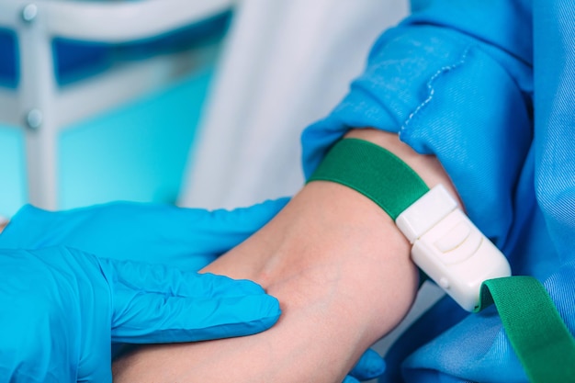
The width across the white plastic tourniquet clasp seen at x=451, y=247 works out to 3 centimetres.
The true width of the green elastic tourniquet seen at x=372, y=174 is 2 centimetres.
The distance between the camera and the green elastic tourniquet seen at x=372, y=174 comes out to 45 centimetres.
